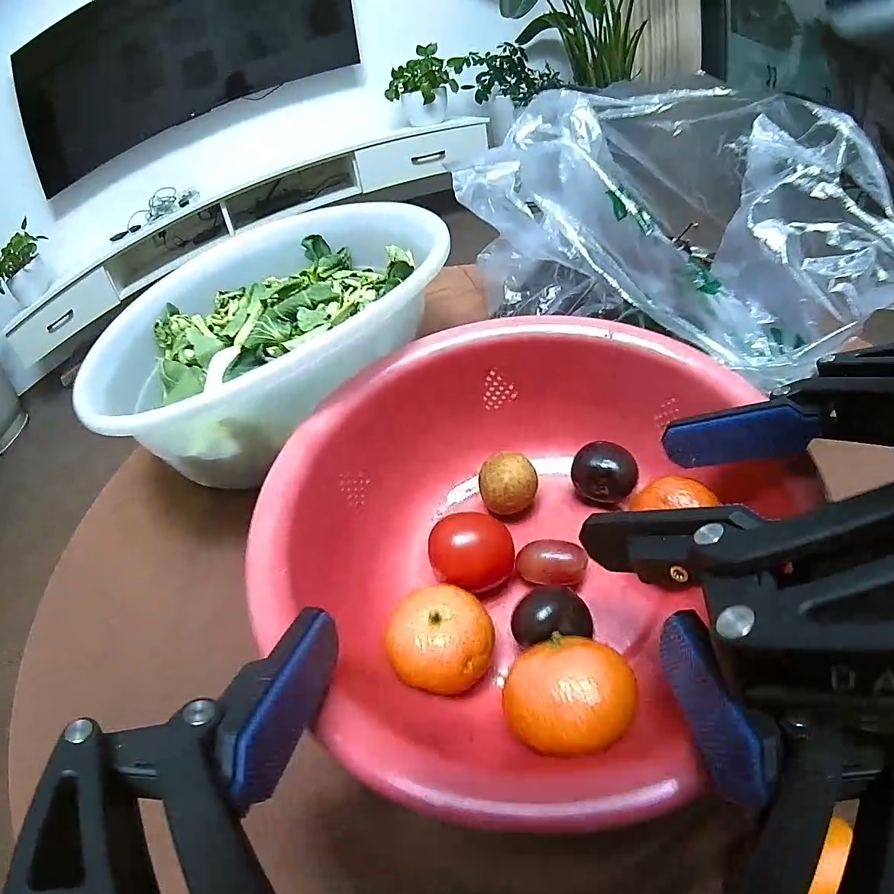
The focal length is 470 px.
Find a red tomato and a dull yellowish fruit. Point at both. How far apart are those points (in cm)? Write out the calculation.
Red tomato: at (472, 553), depth ≈ 16.6 cm
Dull yellowish fruit: at (505, 477), depth ≈ 19.1 cm
Difference across the image ≈ 3.0 cm
Depth difference = 19.1 - 16.6 = 2.5 cm
Distance = √(difference across the image² + depth difference²) = √(3.0² + 2.5²) = 3.9 cm
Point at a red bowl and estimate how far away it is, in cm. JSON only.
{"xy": [391, 453], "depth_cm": 19.5}
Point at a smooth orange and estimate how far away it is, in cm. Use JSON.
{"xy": [569, 694], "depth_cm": 11.7}
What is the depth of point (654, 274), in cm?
18.6
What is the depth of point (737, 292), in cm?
20.6
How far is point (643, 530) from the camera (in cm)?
11.8
